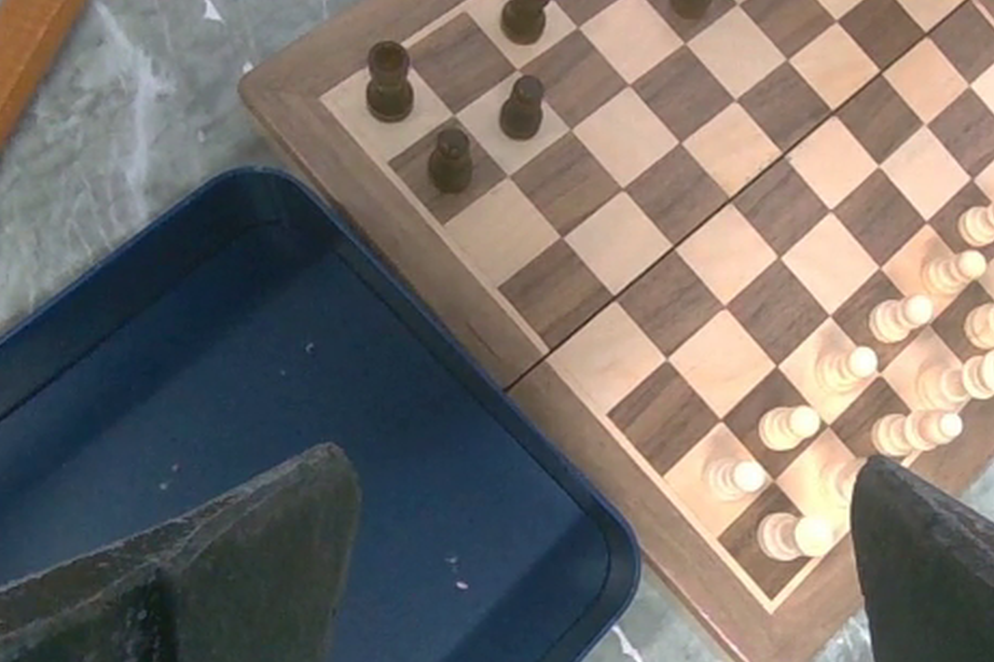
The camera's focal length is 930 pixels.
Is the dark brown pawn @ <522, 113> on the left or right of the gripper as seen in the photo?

left

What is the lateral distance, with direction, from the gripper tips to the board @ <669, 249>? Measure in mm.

right 16

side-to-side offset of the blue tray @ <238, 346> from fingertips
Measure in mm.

left 136

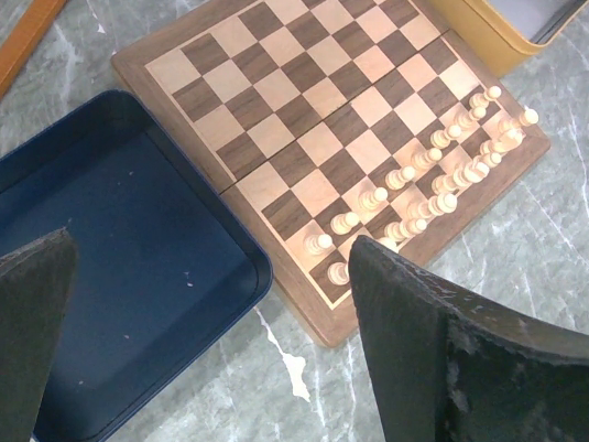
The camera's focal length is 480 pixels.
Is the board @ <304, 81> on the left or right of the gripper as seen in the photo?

right

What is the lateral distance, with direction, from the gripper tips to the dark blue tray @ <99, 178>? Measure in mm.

left 100

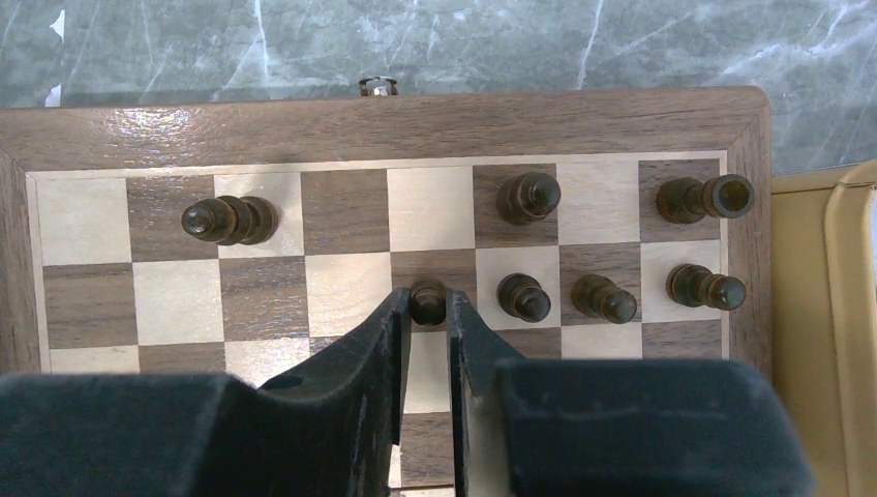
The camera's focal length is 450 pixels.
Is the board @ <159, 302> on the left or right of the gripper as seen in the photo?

left

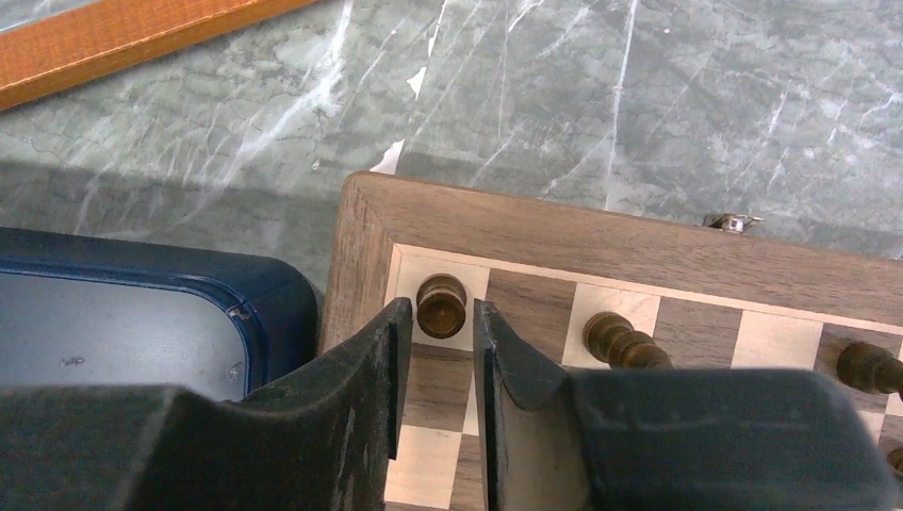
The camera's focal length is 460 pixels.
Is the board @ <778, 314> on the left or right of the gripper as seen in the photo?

right

